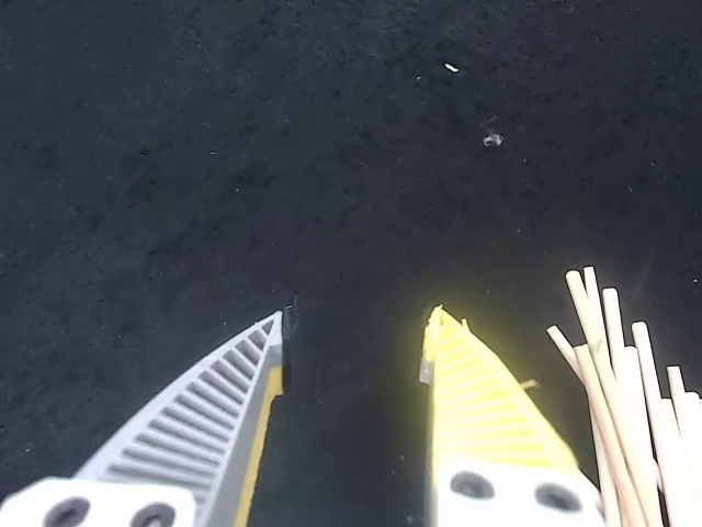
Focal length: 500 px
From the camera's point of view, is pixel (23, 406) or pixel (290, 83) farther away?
pixel (290, 83)
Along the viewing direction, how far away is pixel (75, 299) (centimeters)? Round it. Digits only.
19
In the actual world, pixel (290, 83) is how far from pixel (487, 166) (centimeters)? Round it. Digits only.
9
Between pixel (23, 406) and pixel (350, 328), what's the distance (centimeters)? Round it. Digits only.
13
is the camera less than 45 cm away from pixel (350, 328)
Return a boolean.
true
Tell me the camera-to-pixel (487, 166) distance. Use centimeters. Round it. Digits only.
22
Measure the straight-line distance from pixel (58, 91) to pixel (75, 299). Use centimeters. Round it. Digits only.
9
